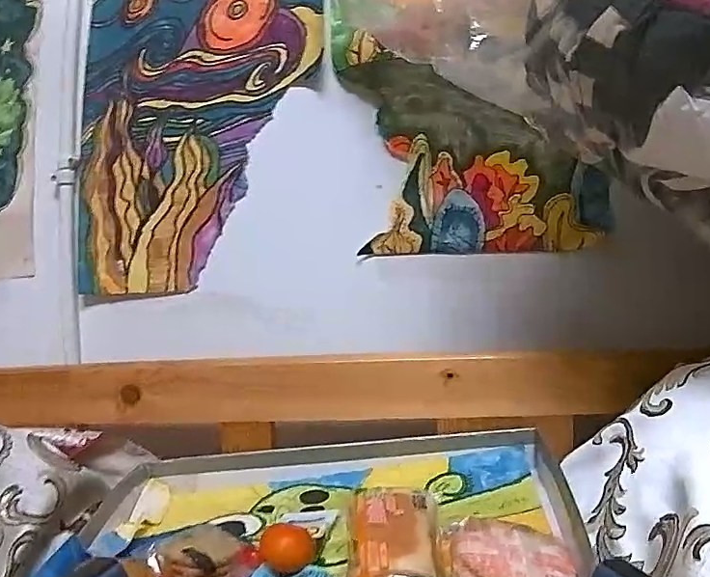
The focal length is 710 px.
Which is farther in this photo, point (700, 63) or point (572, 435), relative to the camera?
point (572, 435)

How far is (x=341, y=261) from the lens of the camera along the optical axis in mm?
685

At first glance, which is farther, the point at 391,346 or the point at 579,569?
the point at 391,346

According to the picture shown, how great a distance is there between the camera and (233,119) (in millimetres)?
696

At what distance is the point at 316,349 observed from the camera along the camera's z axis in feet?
2.251

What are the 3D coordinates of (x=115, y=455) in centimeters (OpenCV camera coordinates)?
(-22.1, 14.9, 61.7)

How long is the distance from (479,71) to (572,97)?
9.6 centimetres

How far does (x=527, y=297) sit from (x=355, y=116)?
24.0cm

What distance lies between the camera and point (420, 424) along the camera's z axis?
1.992 ft

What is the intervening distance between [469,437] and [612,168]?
25.4cm

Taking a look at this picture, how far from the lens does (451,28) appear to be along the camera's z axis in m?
0.516

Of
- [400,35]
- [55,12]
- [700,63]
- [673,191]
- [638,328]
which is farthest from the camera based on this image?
[55,12]

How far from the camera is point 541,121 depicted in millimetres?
504

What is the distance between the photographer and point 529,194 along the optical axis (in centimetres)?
67.0

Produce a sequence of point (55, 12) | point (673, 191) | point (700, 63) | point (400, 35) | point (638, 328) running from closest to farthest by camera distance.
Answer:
point (700, 63), point (673, 191), point (400, 35), point (638, 328), point (55, 12)

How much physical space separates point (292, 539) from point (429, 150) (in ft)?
1.307

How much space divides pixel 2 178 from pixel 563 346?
2.025ft

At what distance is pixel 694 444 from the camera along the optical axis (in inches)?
16.64

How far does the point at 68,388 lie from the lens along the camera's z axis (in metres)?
0.637

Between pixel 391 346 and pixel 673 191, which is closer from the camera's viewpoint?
pixel 673 191

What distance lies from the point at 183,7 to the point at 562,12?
1.434 ft

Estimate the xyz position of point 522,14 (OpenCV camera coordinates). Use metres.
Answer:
(0.115, -0.195, 0.469)

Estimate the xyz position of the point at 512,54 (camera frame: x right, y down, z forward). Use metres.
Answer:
(0.109, -0.166, 0.476)
